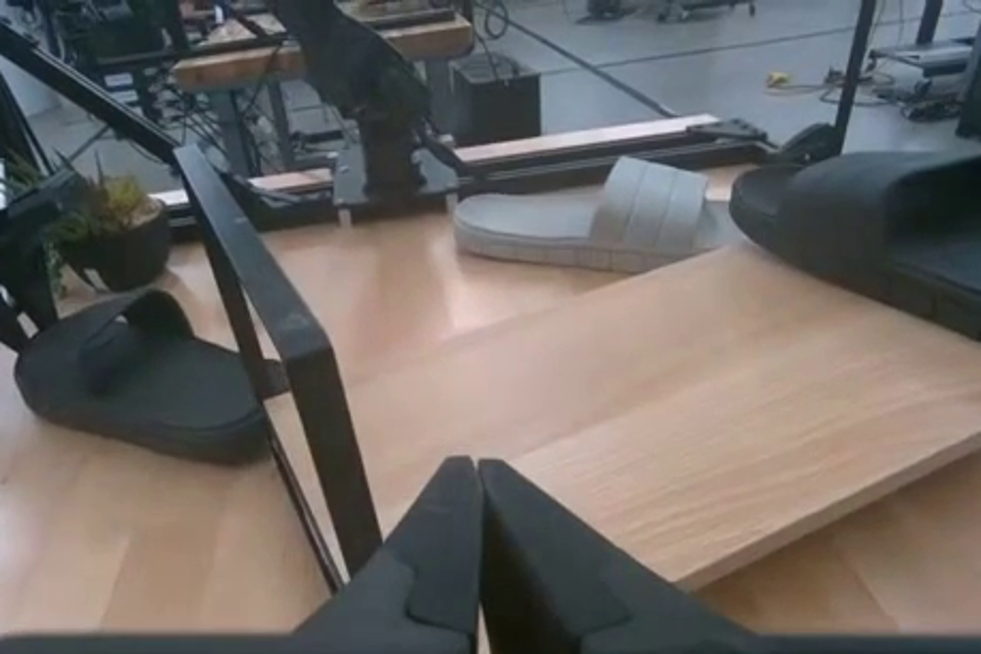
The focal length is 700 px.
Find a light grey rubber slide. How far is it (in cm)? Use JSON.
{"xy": [629, 227], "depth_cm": 51.4}
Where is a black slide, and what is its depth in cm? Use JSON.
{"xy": [892, 223], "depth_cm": 35.0}
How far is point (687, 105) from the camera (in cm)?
330.6
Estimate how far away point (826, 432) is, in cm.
29.0
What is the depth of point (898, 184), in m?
0.34
